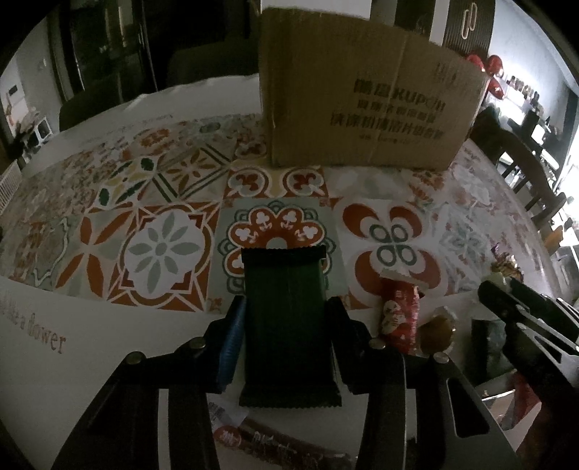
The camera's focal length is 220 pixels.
From pixel (326,175), how far is pixel (368,142)? [cm] No need to be exact. Return JSON. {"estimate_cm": 5}
How much distance separates the camera from pixel (368,142)? [cm] No need to be exact. Return JSON. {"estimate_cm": 18}
What's the depth to pixel (460,289)? [cm] No need to be exact. Return JSON. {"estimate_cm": 14}
Depth to pixel (247,396), please. [cm] No need to be exact. Return JSON. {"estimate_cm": 9}
Seen from the camera, which is farther off, pixel (161,329) or pixel (111,252)? Return JSON. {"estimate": "pixel (111,252)"}
